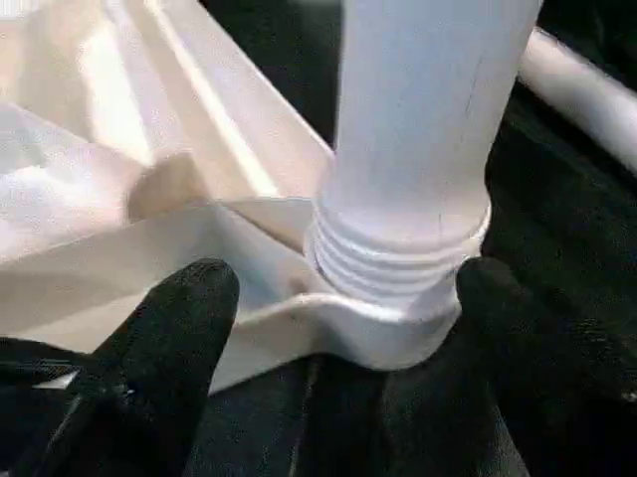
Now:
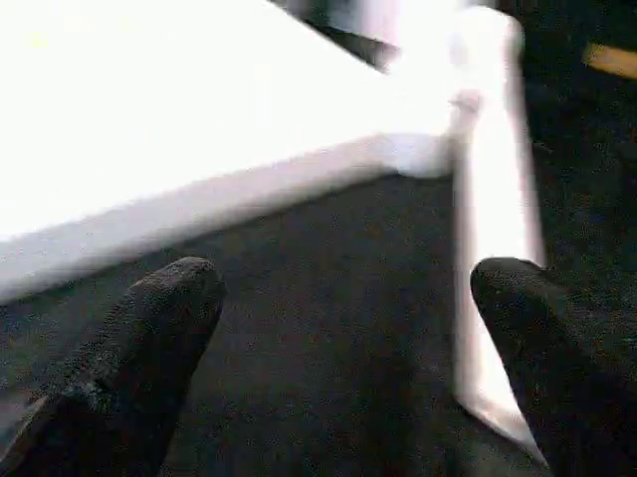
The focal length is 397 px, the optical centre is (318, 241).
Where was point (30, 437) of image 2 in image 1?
on the gripper
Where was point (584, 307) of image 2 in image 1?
on the gripper
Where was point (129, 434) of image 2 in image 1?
on the gripper
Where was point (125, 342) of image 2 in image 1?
on the gripper
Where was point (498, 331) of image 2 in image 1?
on the gripper
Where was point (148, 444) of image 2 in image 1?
on the gripper
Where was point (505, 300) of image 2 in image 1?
on the gripper
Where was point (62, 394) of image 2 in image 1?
on the gripper
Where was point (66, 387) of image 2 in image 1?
on the gripper
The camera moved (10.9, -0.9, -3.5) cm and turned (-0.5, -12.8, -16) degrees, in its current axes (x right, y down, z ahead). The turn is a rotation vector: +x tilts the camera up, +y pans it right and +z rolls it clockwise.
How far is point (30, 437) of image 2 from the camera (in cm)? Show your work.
Same point in image 1: it moves with the camera, so can't triangulate
Depth ≈ 4.9 cm
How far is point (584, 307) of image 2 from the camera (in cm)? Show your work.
Same point in image 1: it moves with the camera, so can't triangulate
Depth ≈ 6.7 cm
